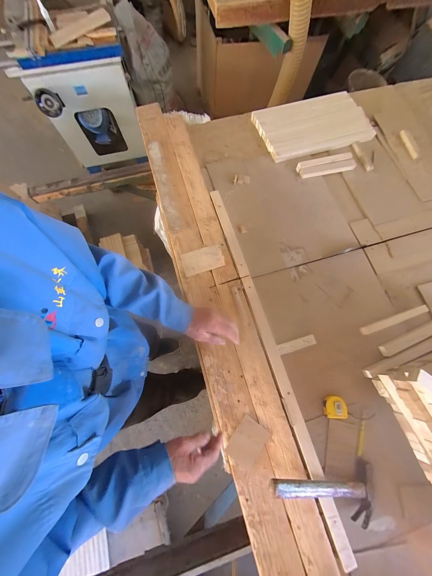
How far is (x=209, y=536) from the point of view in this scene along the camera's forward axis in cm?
55.0

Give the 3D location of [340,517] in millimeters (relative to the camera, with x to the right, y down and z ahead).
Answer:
(293, 537, 467)

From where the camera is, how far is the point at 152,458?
37.3cm

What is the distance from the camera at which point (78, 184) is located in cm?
84.3

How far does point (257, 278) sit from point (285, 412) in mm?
385

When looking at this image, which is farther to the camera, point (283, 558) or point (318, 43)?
point (318, 43)

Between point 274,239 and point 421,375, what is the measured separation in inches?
19.89

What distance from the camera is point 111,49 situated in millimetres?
932

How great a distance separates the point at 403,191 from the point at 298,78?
1.643 meters

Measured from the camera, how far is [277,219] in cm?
72.9

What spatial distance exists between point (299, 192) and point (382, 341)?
575 mm

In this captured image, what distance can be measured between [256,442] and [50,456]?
17.78 inches

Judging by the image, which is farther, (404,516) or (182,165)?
(182,165)

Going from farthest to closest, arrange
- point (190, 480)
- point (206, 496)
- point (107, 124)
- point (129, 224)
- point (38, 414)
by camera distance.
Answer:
point (129, 224)
point (107, 124)
point (206, 496)
point (190, 480)
point (38, 414)

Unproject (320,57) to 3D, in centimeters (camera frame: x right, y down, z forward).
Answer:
(75.9, -167.1, 144.1)

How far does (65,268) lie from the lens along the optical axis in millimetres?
276

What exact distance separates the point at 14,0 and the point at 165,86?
29.63 inches

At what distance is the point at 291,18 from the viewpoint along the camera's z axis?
1.094 metres

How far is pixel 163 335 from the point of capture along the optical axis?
1.347 meters

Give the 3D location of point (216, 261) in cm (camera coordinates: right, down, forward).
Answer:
(0.1, -8.5, 64.0)

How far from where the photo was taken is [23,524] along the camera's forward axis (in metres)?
0.200

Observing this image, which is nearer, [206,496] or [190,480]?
[190,480]

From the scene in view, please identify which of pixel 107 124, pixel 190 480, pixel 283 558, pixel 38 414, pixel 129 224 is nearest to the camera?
pixel 38 414
